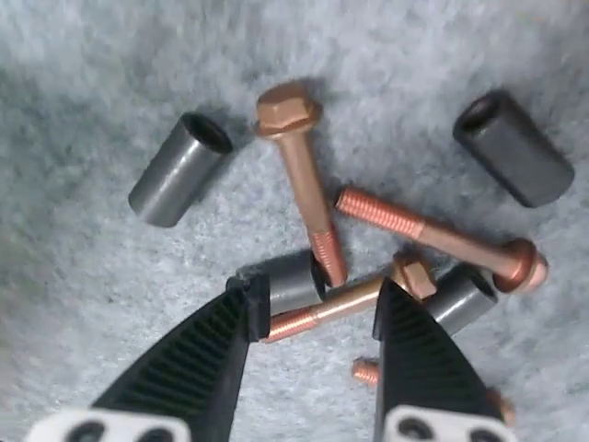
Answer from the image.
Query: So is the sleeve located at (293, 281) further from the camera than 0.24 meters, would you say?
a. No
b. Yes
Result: a. No
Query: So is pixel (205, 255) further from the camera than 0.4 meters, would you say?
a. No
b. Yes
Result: a. No
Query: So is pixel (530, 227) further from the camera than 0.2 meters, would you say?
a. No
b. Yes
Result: a. No
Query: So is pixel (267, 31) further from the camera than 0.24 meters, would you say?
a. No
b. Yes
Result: a. No
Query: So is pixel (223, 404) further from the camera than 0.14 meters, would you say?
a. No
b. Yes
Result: a. No
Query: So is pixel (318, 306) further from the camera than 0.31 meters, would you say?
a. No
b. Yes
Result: a. No
